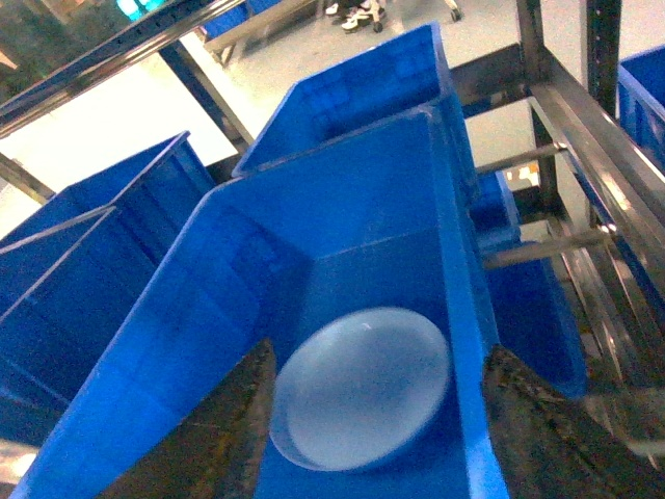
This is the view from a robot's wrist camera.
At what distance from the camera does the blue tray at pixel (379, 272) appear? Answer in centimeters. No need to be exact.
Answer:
around 55 cm
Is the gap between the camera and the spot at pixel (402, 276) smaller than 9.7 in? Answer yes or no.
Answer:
no
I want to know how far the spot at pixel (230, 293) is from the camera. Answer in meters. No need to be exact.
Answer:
around 0.55 m
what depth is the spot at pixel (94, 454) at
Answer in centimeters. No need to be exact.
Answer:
around 35 cm
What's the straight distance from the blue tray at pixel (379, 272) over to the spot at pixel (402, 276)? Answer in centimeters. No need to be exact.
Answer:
around 3 cm
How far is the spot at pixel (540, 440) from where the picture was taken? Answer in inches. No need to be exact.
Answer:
around 3 in
